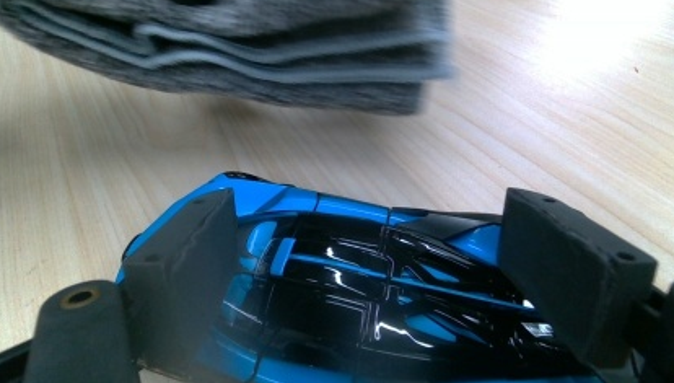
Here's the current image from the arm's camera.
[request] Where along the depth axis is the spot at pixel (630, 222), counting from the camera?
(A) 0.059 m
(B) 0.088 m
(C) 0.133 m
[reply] (C) 0.133 m
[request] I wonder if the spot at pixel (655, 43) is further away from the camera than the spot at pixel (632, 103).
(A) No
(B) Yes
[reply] (B) Yes
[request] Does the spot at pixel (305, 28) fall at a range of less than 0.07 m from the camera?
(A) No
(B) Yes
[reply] (A) No
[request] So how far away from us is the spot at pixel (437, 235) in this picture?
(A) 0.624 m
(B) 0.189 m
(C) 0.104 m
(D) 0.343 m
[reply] (C) 0.104 m
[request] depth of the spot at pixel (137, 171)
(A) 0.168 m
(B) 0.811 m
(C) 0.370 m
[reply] (A) 0.168 m
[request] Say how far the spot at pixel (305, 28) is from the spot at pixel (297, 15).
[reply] 0.005 m
